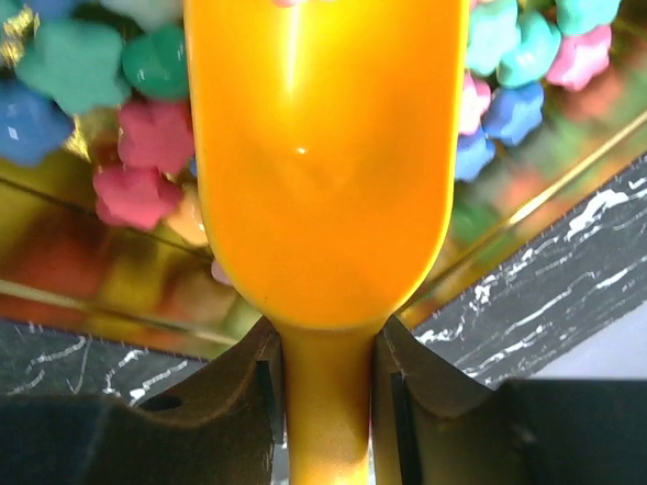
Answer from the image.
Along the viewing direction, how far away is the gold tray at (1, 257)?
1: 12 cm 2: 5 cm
1

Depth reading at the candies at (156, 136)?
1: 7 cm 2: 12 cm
2

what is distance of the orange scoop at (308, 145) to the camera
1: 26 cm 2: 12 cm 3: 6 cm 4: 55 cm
2

